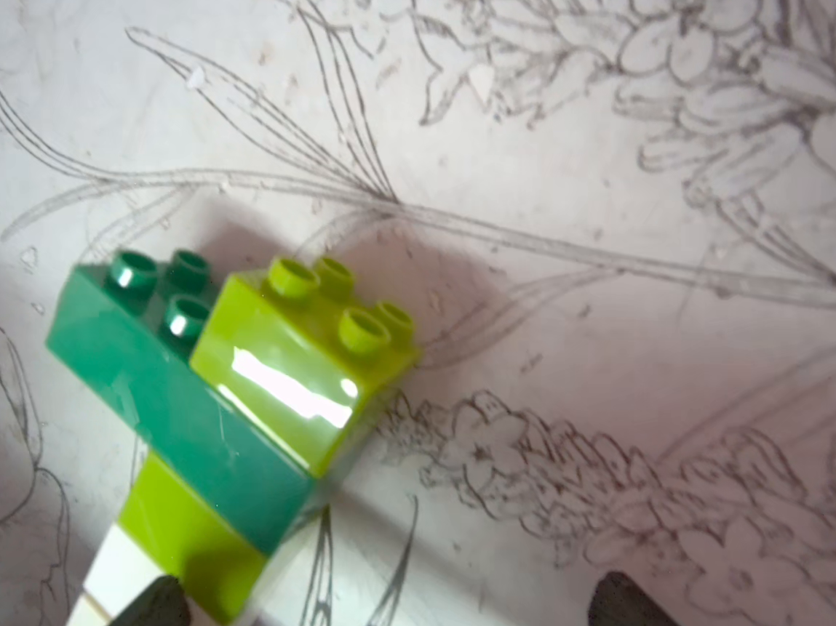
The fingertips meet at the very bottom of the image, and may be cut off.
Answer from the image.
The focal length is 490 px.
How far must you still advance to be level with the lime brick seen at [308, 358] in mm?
10 mm.
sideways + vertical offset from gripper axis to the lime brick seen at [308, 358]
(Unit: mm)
Left: 15 mm; up: 46 mm.
